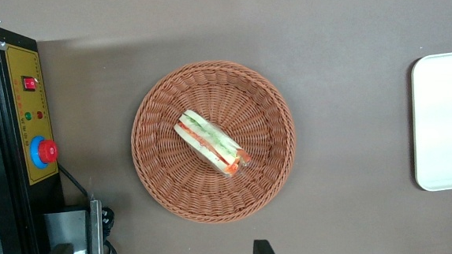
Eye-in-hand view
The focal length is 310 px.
Question: Before I pick it up, is the round reddish-brown basket wider than 7 inches?
Answer: Yep

Question: Before I pick it up, is the sandwich wider than 3 inches?
Answer: Nope

Question: Between the cream tray at pixel column 436, row 128 and the round reddish-brown basket at pixel column 159, row 174, how far is it?
Answer: Straight line: 21.5 inches.

Question: Can you tell how far the sandwich is from the camera?
Answer: The depth is 19.7 inches.

Question: The sandwich at pixel column 211, row 143 and the red button at pixel column 48, row 151: distance?
Answer: About 11.2 inches apart.

Question: Tell me the distance from the camera to the round reddish-brown basket.
Answer: I'd estimate 23.0 inches.

